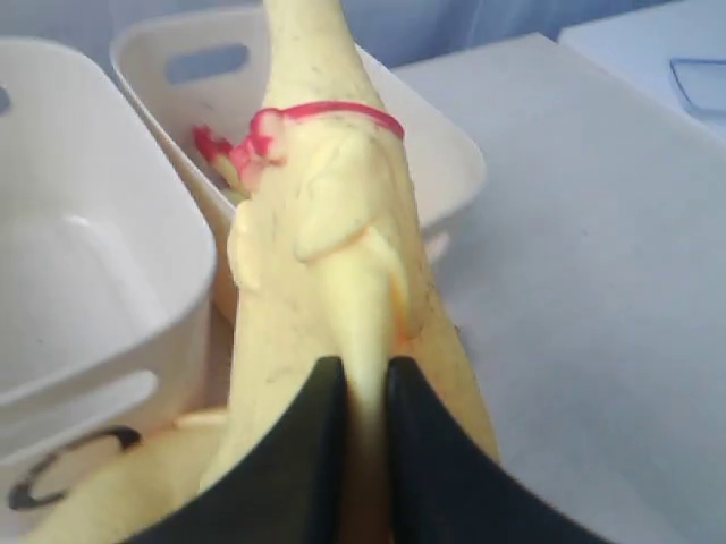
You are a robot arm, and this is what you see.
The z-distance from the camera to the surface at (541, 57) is 0.815 metres.
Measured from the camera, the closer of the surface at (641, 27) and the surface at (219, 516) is the surface at (219, 516).
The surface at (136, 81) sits 0.395 metres from the camera.
